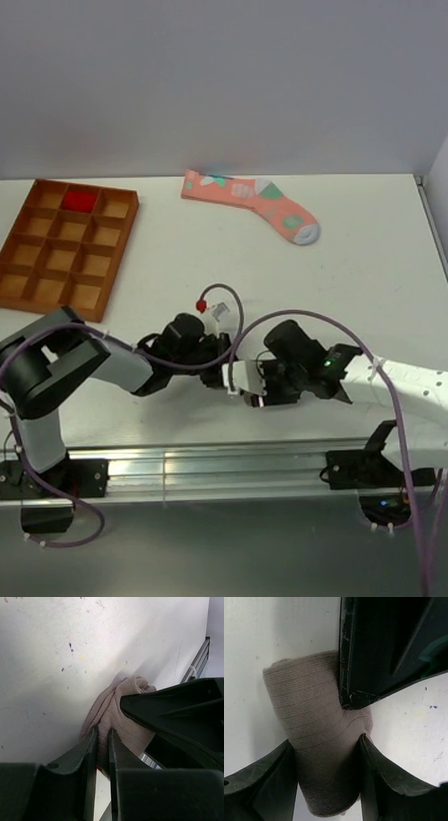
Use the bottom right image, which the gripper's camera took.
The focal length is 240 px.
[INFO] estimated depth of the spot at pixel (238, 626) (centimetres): 12.5
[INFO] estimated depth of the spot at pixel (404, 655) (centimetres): 9.2
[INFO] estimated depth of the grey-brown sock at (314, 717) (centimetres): 11.9
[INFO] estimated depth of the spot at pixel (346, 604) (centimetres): 6.7
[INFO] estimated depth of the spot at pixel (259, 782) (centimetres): 7.7
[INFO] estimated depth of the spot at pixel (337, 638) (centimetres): 13.8
